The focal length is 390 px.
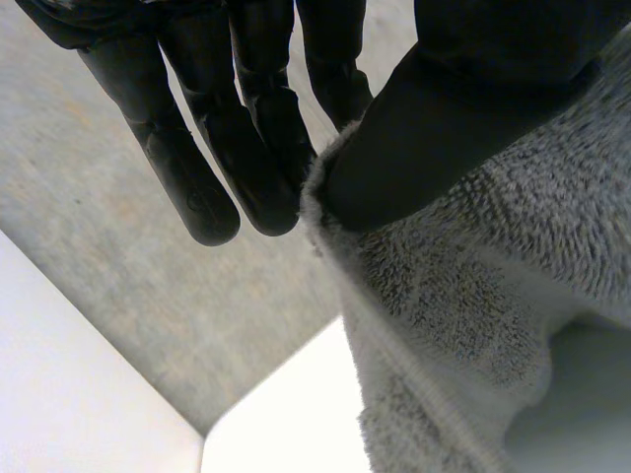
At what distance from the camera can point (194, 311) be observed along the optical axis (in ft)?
2.370

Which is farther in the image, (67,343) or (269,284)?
(269,284)

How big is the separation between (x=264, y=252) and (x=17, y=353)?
39.7 cm

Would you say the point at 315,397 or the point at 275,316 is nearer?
the point at 315,397

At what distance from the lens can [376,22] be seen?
75.0 centimetres

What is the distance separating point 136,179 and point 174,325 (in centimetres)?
27.4

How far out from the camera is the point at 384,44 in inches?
29.78

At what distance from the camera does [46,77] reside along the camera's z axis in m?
0.642

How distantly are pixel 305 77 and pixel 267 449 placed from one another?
64.2 cm

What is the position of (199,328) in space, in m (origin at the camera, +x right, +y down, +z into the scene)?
(-0.220, 0.168, 0.727)

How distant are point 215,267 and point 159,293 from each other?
0.111 meters

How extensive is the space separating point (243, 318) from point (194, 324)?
90mm

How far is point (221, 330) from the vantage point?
0.735m

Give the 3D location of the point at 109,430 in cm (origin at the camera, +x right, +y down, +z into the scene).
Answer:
(-28.7, 26.5, 53.3)

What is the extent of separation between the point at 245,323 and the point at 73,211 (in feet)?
1.193

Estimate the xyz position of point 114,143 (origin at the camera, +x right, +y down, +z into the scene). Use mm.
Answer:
(-352, -169, 672)

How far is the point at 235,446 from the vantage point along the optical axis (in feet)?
2.048

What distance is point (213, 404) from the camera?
29.27 inches

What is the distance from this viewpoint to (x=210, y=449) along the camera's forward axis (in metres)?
0.663

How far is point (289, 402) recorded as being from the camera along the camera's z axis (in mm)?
641

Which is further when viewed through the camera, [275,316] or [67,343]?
[275,316]
